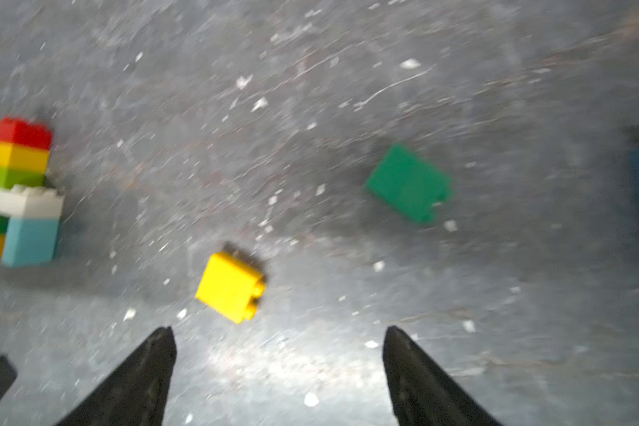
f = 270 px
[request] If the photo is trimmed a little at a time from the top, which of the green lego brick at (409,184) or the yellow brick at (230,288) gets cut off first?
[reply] the green lego brick
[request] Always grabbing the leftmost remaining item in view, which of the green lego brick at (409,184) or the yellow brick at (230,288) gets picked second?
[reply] the green lego brick
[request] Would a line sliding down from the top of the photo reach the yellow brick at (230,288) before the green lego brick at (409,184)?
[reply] no
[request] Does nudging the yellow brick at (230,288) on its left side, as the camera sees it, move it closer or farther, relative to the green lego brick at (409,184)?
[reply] closer
